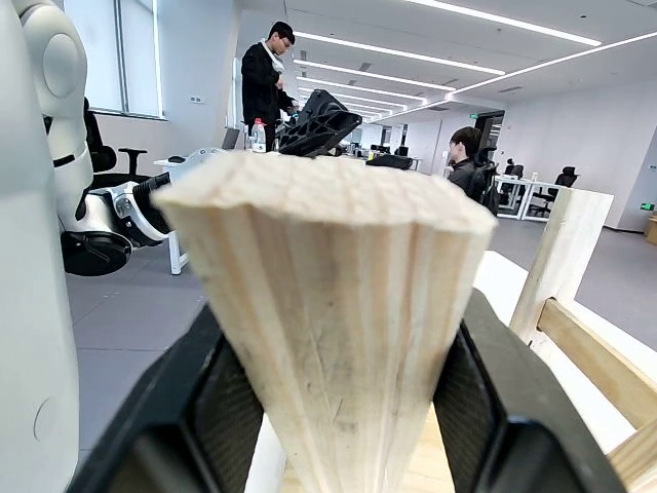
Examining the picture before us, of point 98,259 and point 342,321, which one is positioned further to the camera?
point 98,259

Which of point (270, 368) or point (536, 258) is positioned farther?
point (536, 258)

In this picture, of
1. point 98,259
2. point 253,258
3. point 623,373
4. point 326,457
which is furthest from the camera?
point 98,259

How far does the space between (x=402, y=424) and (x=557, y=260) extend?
0.843 feet

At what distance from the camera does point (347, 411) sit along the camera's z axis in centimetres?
7.2

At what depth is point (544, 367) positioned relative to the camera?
0.06 metres

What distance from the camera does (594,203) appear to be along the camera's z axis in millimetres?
254

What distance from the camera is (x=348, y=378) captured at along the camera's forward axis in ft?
0.21

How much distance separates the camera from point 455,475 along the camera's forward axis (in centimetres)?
6.8

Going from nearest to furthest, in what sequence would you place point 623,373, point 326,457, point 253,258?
point 253,258 < point 326,457 < point 623,373

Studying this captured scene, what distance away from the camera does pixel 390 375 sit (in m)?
0.07

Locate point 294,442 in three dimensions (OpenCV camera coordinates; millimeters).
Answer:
(-12, 47, 81)

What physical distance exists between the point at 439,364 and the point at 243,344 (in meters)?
0.04

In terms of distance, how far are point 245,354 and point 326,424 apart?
2.9 centimetres

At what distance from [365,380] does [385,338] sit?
1.2 centimetres

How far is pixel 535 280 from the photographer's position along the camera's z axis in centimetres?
27.6

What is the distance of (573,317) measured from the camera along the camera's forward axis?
257mm

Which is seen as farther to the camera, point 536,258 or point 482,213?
point 536,258

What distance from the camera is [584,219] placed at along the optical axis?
10.09 inches

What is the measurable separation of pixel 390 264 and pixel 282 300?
20 millimetres

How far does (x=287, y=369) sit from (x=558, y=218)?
0.905 feet

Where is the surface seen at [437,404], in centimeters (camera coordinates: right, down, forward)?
(2.4, 3.6, 7.9)

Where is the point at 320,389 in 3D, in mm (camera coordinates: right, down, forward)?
(-4, 28, 67)
